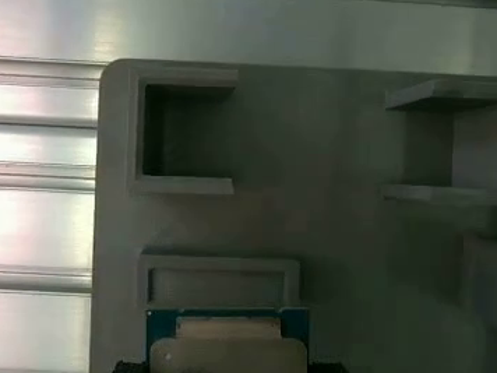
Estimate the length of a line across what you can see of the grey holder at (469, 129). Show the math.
Real size ≈ 3.9 cm
Opposite edges: (456, 203), (460, 80)
Size in pixels = √((460 − 456)² + (203 − 80)²) = 123 px
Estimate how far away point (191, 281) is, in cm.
19.6
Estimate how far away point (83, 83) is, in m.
0.213
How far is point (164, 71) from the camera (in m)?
0.171
